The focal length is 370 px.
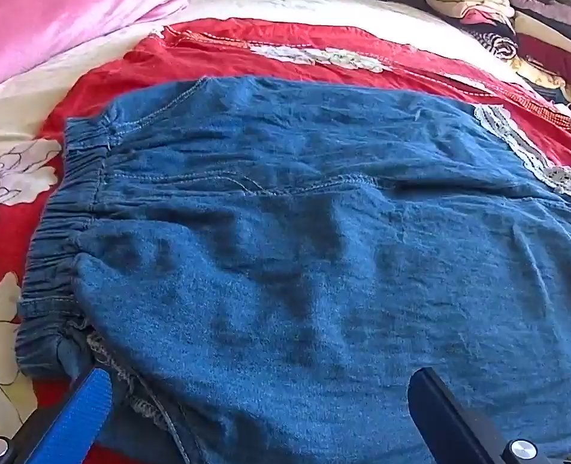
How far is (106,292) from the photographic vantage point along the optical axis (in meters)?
0.15

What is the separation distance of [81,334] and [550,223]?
326mm

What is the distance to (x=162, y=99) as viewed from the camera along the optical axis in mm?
286

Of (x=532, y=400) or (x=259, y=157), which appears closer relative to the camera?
(x=532, y=400)

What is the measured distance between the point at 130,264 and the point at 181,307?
0.113 ft

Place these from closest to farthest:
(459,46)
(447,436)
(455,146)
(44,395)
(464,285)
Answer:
(447,436)
(44,395)
(464,285)
(455,146)
(459,46)

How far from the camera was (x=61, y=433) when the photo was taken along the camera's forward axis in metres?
0.07

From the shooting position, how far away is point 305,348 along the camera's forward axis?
0.16m

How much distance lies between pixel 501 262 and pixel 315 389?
0.16 metres

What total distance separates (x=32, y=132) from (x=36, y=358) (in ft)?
0.88

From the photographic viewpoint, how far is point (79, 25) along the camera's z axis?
52.4 centimetres

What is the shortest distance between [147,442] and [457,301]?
6.92 inches

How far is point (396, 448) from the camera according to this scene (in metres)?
0.14

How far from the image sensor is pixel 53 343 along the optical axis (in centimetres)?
13.6

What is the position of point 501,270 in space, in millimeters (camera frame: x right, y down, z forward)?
(143, 22, 213)

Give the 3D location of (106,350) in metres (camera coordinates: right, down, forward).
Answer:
(-0.074, 0.048, 0.134)

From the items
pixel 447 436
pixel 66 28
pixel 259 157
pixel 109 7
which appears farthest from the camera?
pixel 109 7

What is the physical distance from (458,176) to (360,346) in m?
0.17

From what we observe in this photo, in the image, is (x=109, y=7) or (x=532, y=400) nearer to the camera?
(x=532, y=400)

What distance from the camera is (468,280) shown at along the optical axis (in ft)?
0.67

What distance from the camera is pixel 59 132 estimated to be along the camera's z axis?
288mm

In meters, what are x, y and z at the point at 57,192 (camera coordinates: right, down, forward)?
(-0.141, -0.028, 0.198)
